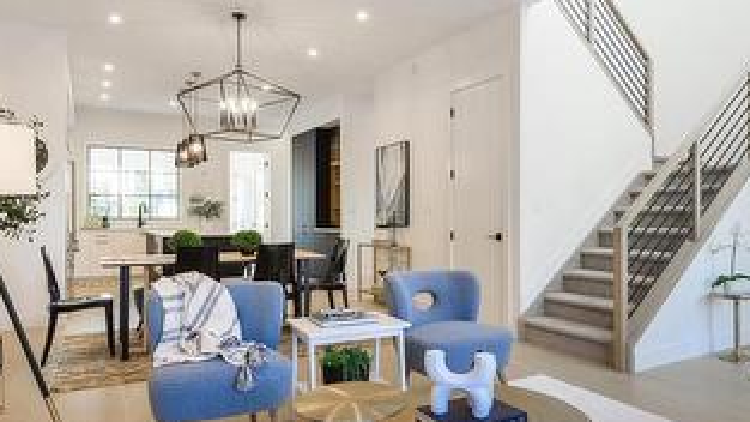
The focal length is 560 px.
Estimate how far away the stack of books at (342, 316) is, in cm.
332.2
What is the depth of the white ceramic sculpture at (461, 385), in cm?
193.4
